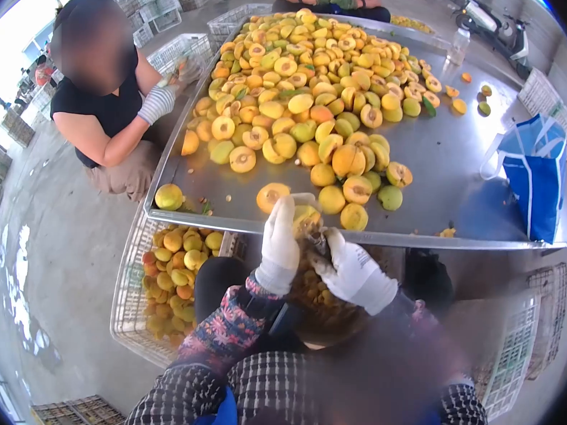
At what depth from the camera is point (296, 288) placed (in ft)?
1.91

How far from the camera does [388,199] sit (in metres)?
0.43

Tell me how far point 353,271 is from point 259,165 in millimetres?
338

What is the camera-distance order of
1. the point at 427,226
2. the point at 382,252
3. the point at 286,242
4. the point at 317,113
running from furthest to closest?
the point at 382,252 → the point at 317,113 → the point at 427,226 → the point at 286,242

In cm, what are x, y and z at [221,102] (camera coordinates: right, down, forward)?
(-15.5, -27.9, 50.0)

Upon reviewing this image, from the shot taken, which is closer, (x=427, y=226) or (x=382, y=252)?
(x=427, y=226)

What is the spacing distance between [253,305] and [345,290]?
0.13 metres

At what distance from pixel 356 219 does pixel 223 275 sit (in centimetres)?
27.9

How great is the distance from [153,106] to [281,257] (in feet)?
1.70

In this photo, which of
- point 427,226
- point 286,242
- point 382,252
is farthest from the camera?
point 382,252

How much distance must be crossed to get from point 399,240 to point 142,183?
0.72 meters

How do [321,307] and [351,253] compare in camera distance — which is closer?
[351,253]

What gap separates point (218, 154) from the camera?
0.48 m

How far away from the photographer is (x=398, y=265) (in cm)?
52.5

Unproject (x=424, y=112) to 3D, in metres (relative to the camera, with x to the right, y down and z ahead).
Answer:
(0.432, -0.299, 0.525)

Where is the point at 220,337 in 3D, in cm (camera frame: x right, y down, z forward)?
(-9.3, 19.1, 29.0)

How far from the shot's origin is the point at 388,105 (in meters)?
0.51

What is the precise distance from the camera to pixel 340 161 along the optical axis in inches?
16.89

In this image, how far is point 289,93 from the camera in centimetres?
54.7

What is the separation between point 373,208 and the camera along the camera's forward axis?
45.1 centimetres

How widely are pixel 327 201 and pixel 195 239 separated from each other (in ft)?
1.50

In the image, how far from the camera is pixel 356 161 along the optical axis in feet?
1.36
